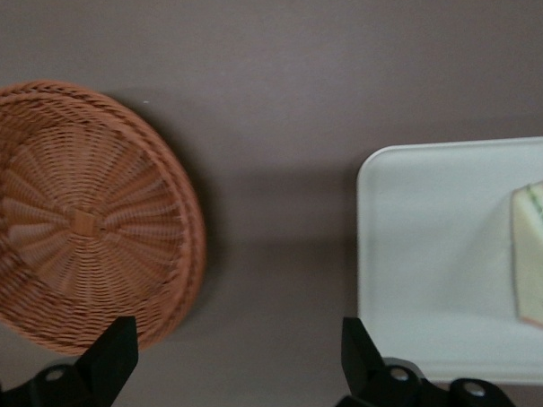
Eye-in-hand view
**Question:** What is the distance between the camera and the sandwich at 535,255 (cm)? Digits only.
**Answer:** 35.0

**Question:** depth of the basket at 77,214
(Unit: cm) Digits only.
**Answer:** 38.7

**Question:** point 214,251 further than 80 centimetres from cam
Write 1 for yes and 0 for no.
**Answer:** 0

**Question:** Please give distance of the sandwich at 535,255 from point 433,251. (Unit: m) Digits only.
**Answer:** 0.098

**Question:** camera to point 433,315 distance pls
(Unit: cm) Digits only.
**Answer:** 37.7

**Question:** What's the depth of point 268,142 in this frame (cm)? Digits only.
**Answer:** 35.6

